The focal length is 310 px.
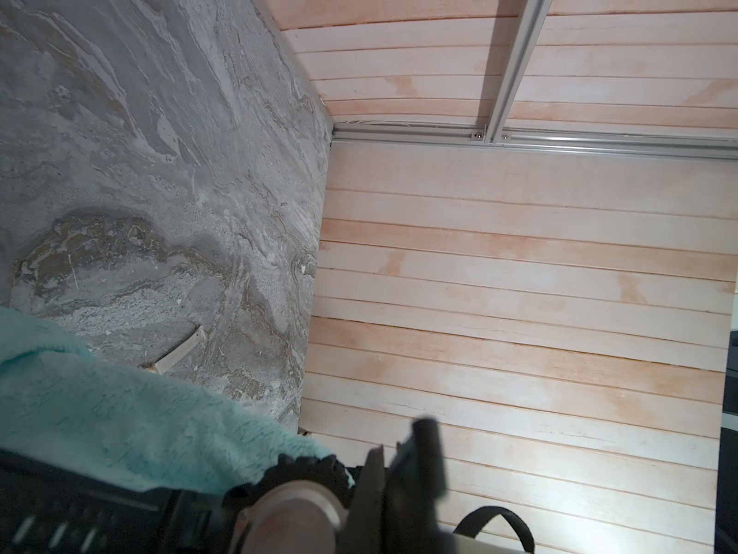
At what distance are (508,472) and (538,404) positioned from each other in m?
0.16

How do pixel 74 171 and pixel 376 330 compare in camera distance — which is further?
pixel 376 330

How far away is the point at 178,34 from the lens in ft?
1.05

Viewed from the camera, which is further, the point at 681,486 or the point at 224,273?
the point at 681,486

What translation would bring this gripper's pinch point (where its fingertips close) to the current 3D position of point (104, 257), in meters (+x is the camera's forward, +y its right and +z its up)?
(0.181, -0.226, 0.067)

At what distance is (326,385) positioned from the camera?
779mm

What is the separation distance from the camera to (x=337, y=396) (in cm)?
77.3

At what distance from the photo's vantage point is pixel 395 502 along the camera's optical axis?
6.8 centimetres

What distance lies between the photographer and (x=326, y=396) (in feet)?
2.55

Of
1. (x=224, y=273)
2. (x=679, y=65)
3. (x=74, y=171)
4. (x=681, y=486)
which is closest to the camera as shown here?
(x=74, y=171)

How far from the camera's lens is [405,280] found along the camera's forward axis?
74.7 centimetres

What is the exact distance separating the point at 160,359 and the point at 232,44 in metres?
0.35

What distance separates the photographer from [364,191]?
0.77 meters

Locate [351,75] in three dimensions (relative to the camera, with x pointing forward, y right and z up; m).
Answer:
(0.594, -0.030, 0.352)

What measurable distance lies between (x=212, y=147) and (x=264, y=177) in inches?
4.15

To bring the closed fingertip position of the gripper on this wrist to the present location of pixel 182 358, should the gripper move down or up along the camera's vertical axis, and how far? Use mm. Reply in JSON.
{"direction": "down", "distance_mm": 33}

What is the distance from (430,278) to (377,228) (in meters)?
0.17

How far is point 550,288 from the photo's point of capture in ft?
2.23

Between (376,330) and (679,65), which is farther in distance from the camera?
(376,330)

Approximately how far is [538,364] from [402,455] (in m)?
0.73

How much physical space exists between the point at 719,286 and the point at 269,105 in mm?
942

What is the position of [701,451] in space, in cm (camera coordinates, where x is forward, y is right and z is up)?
(60.6, 71.5, -35.0)

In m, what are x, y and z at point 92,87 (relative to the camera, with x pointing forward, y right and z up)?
(0.255, -0.209, 0.135)

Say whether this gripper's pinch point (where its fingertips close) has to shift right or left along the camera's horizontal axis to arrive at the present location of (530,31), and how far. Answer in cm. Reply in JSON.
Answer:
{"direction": "right", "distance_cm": 21.1}

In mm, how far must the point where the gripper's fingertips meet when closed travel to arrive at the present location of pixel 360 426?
728

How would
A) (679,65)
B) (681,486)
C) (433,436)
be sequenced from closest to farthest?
(433,436), (679,65), (681,486)

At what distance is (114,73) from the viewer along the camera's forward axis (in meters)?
0.27
